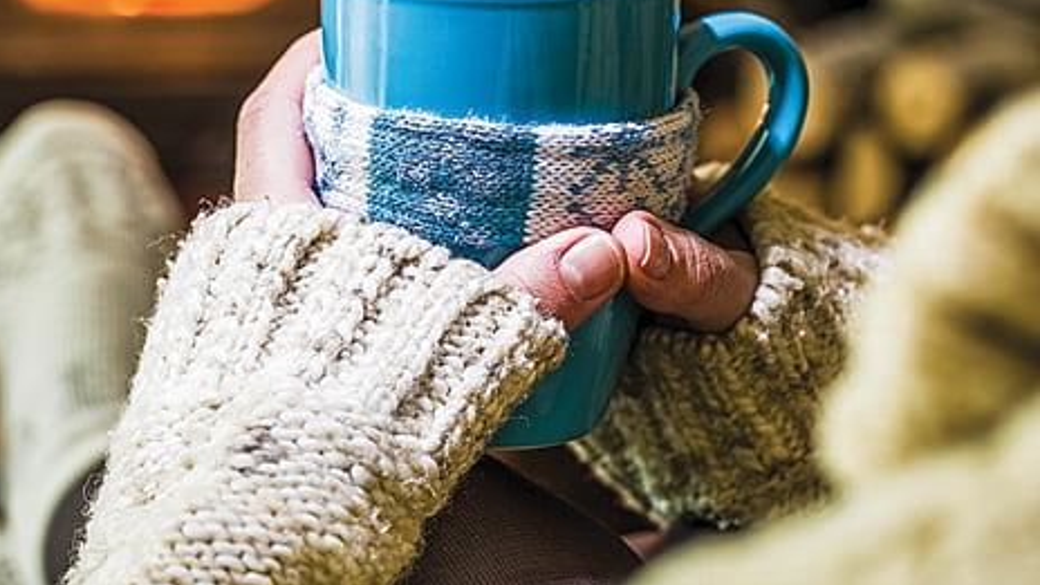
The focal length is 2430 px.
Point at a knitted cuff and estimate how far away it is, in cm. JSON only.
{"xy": [496, 169], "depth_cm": 58.3}
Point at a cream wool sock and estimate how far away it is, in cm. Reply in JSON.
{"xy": [61, 294], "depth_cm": 99.8}
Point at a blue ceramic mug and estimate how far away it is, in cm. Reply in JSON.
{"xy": [550, 77], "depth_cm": 58.1}
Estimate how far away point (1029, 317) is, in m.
0.413
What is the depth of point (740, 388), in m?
0.630
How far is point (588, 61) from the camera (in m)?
0.582
